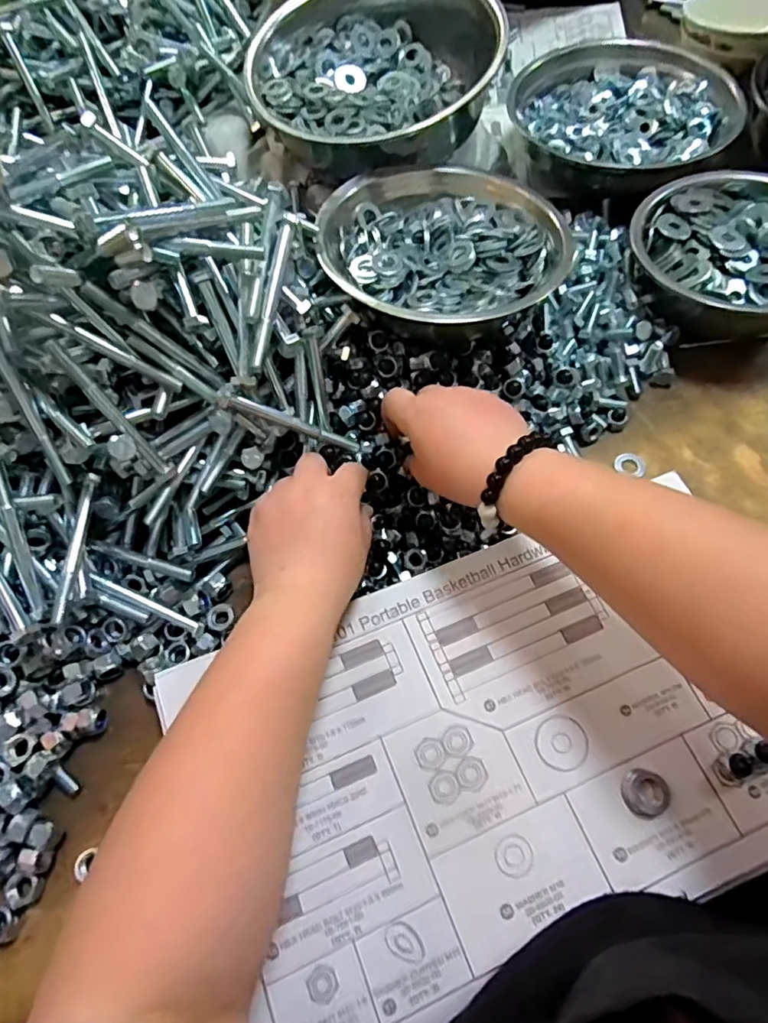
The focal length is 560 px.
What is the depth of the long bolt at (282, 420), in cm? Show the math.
Edge pixels: (220, 397), (361, 449)
Actual size ≈ 10.3 cm
Apparent size = √((361 - 220)² + (449 - 397)²) = 150 px
Depth = focal length · actual size / apparent size = 560 · 10.3 / 150 = 38.5 cm
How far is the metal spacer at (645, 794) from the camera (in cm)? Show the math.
Edge pixels: (645, 769), (645, 819)
Actual size ≈ 2.8 cm
Apparent size = 819 - 769 = 50 px
Depth = focal length · actual size / apparent size = 560 · 2.8 / 50 = 31.4 cm
